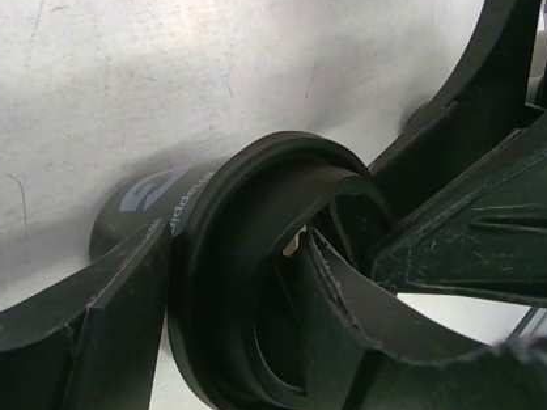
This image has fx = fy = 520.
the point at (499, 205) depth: 15.9 cm
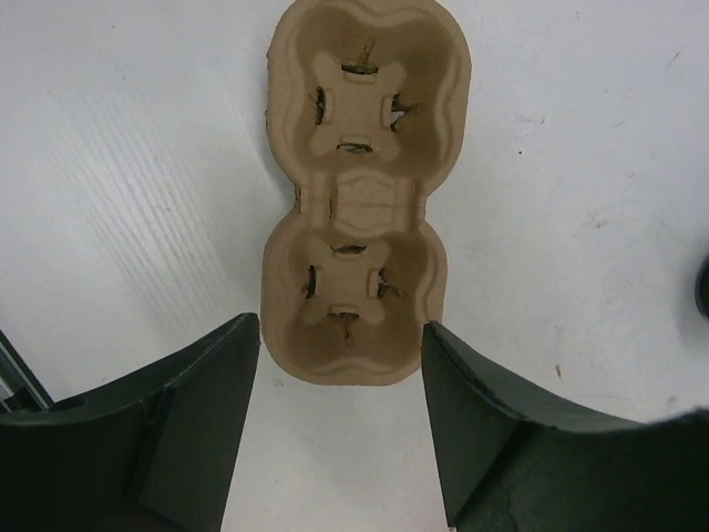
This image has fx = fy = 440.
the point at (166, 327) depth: 29.7 cm
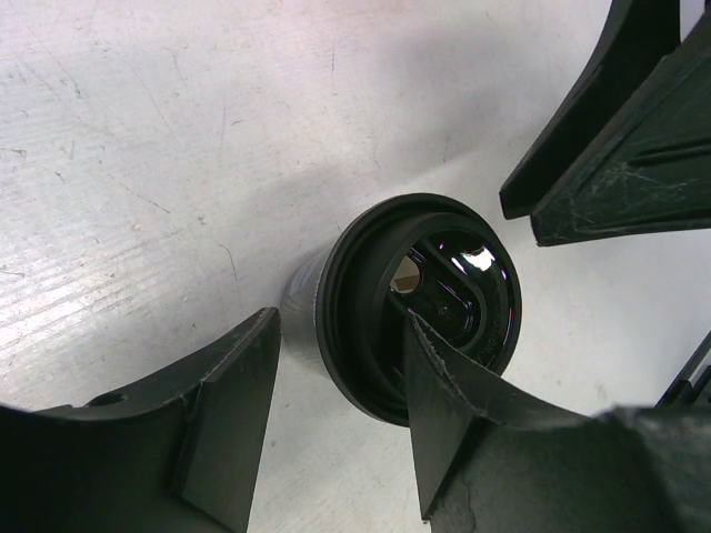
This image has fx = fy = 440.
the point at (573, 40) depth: 40.5 cm
